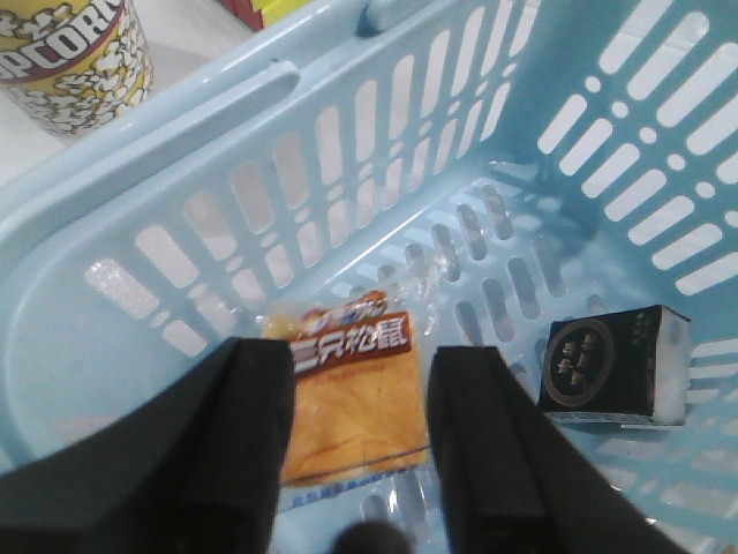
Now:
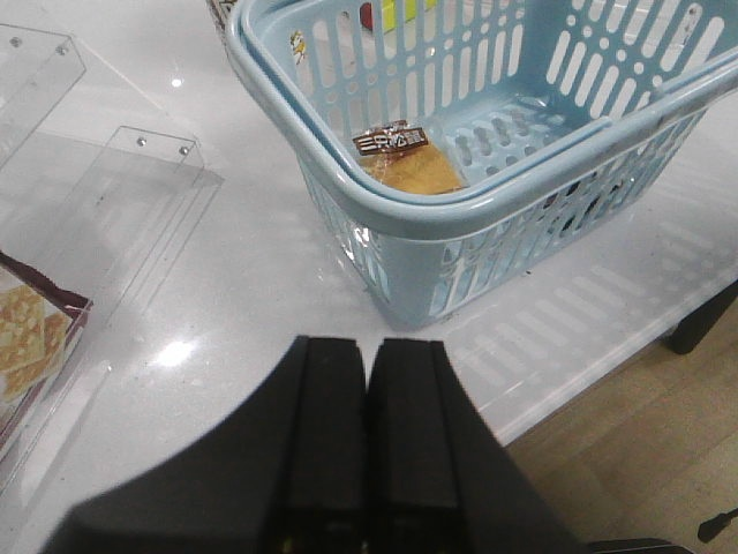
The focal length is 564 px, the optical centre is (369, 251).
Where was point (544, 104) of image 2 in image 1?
[532, 177]
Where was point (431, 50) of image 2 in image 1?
[369, 167]
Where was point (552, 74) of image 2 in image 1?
[549, 142]
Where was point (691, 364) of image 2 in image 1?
hidden
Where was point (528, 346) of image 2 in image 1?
out of view
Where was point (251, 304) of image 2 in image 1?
out of view
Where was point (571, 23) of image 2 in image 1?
[592, 89]
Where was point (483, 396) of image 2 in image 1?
out of view
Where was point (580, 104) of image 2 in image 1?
[591, 195]
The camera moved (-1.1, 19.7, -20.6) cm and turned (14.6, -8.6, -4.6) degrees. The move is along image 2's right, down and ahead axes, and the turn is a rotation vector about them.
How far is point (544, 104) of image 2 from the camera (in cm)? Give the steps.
Match in image 1: (532, 177)
Lens distortion: small
Corrected for the turn = (532, 177) rotated by (-14.6, 8.6, 4.6) degrees = (629, 339)
Shift in y = 339 − 104 = 235 px
Pixels from centre = 339 − 251 = 88 px
Depth = (focal length × move down − pixels from centre × move ahead) / shift = (564 × 19.7 − 88 × (-20.6)) / 235 = (11110.8 − (-1812.8)) / 235 = 12923.6 / 235 = 55.0 cm
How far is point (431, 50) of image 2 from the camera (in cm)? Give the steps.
Match in image 1: (369, 167)
Lens distortion: small
Corrected for the turn = (369, 167) rotated by (-14.6, 8.6, 4.6) degrees = (455, 315)
Shift in y = 315 − 50 = 265 px
Pixels from centre = 315 − 251 = 64 px
Depth = (focal length × move down − pixels from centre × move ahead) / shift = (564 × 19.7 − 64 × (-20.6)) / 265 = (11110.8 − (-1318.4)) / 265 = 12429.2 / 265 = 46.9 cm
